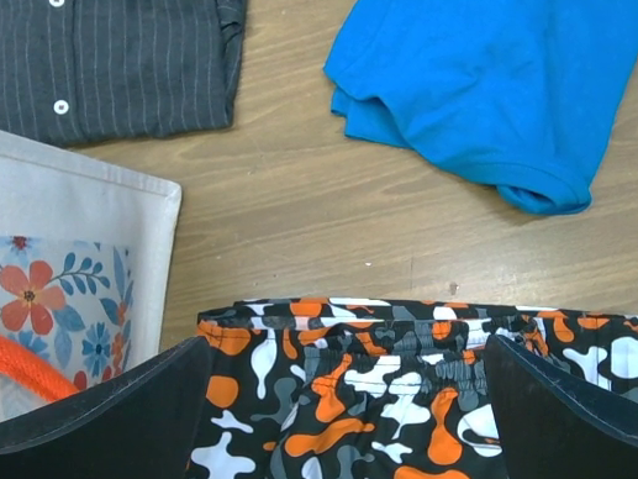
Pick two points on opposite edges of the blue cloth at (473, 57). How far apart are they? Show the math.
Real size ~ 21.8 cm
Endpoints: (348, 16), (617, 106)
Size in the image = sqrt((617 - 348)**2 + (106 - 16)**2) = 284 px
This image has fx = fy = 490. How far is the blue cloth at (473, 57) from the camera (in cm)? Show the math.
Distance = focal length * real size / size in the image = 490 * 21.8 / 284 = 37.6 cm
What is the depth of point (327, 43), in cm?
40.0
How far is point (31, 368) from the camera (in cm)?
23.8
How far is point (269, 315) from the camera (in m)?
0.369
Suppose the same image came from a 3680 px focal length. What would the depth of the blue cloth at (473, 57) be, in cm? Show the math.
Distance = focal length * real size / size in the image = 3680 * 21.8 / 284 = 282.5 cm
